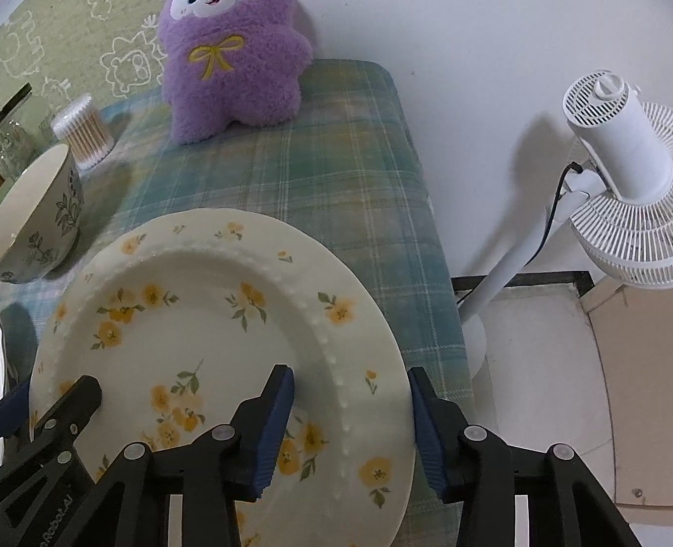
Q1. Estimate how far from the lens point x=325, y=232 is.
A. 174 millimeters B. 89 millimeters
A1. A.

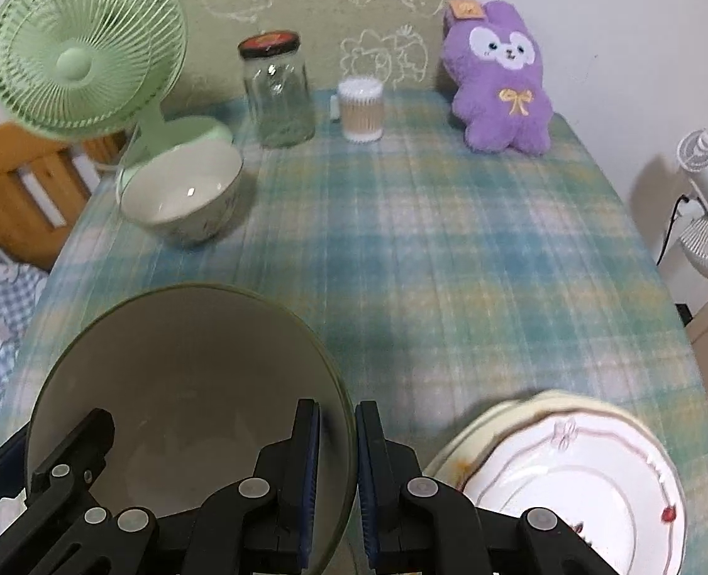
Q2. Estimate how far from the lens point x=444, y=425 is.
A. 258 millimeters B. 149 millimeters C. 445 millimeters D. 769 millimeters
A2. A.

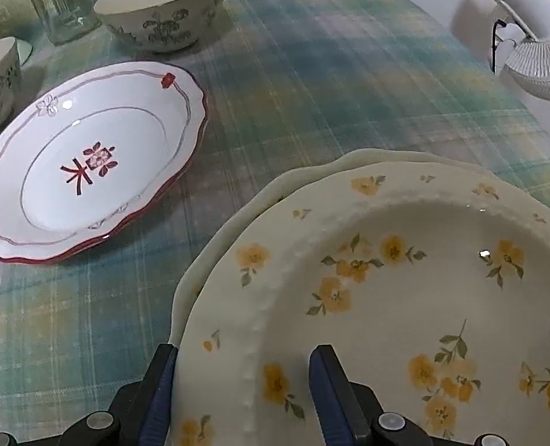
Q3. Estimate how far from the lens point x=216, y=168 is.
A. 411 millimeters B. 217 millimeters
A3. B.

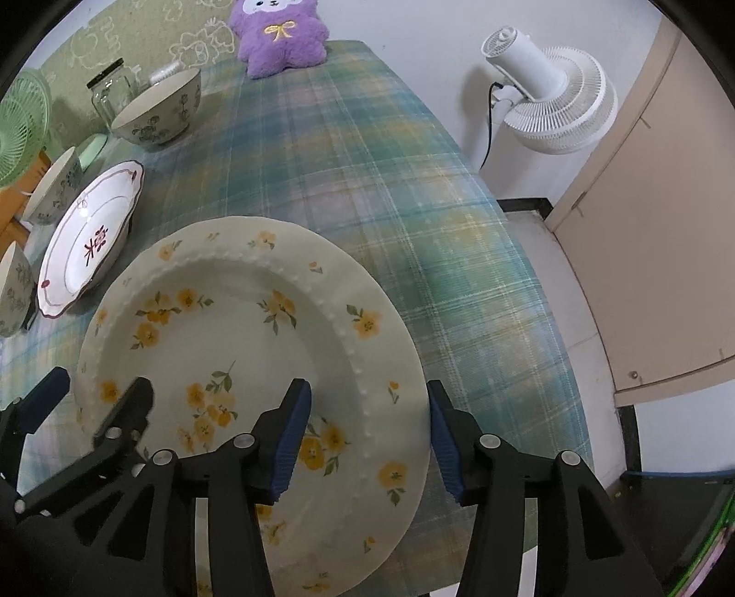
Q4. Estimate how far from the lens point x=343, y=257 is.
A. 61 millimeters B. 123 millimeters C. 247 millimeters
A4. B.

